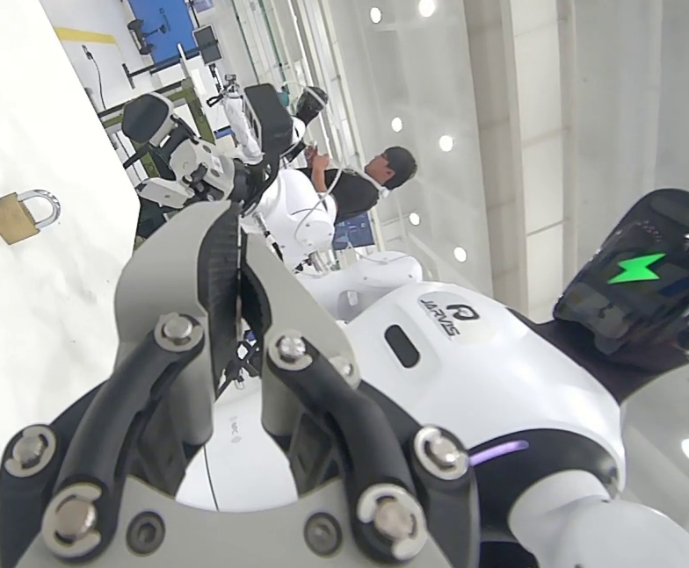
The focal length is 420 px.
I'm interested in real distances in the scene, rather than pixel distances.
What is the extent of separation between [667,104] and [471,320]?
3.467 meters

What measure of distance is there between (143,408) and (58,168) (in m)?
0.572

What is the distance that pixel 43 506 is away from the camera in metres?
0.061

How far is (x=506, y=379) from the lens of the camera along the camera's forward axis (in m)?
0.470

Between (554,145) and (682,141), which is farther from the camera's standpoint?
(554,145)

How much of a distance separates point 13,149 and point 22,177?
34 mm

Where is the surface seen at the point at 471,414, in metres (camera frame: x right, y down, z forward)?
(0.120, 0.125, 0.453)

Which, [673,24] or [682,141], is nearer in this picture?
[673,24]

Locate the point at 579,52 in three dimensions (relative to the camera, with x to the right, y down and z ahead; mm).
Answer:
(1821, -1791, 3448)

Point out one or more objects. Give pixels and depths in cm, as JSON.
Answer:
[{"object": "brass padlock", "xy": [18, 213], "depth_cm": 32.7}]

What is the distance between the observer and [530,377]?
1.577ft

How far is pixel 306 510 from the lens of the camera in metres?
0.067

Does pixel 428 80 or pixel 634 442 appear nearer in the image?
pixel 634 442

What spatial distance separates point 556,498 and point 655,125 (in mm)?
3624

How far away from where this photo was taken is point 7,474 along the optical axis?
6.2cm

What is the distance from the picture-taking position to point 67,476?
60 millimetres

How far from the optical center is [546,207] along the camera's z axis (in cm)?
429.9

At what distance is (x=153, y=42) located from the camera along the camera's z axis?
4.584 meters
